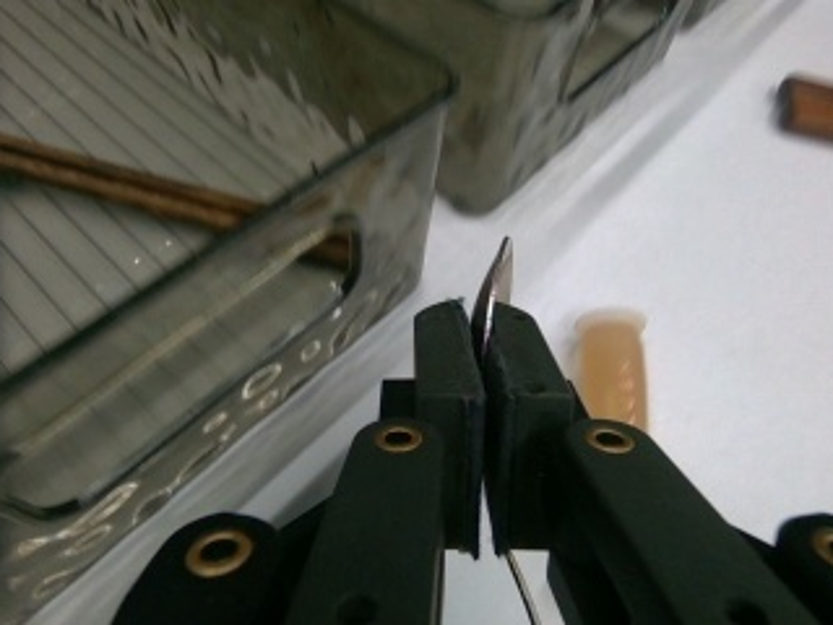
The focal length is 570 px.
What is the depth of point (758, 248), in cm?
20.9
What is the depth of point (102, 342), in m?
0.088
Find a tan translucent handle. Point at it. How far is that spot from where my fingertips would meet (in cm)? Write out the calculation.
Where the fingertips would meet: pixel (467, 350), depth ~ 11.4 cm
Tan translucent handle: pixel (607, 329), depth ~ 16.9 cm
Ahead = object depth - fingertip depth = 16.9 - 11.4 = 5.5 cm
Right of the fingertips ~ 4.7 cm
Down from the fingertips ~ -0.2 cm
Distance = sqrt(ahead**2 + right**2 + down**2) = sqrt(5.5**2 + 4.7**2 + (-0.2)**2) = 7.2 cm
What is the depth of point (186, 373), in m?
0.164
